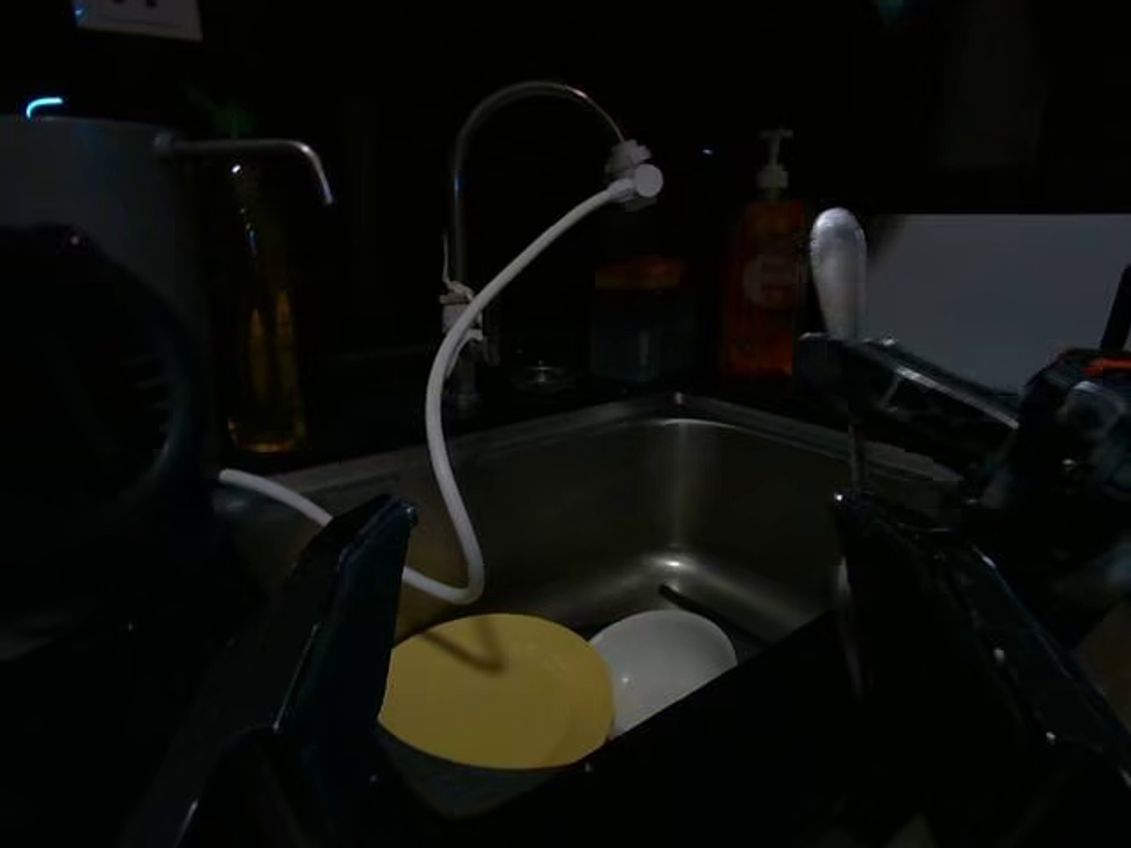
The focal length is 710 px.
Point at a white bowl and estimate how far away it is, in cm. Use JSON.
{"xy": [663, 652], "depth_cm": 60.5}
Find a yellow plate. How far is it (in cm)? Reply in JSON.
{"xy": [495, 689], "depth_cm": 58.8}
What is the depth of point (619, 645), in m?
0.613
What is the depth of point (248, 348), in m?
0.552
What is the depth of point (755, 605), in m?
0.720
